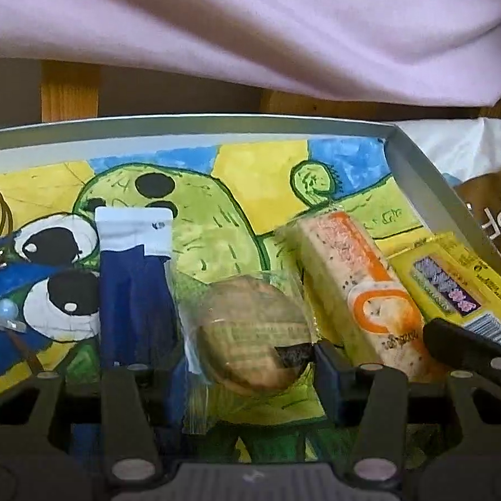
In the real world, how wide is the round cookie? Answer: 41 millimeters.
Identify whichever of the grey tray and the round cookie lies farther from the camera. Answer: The grey tray.
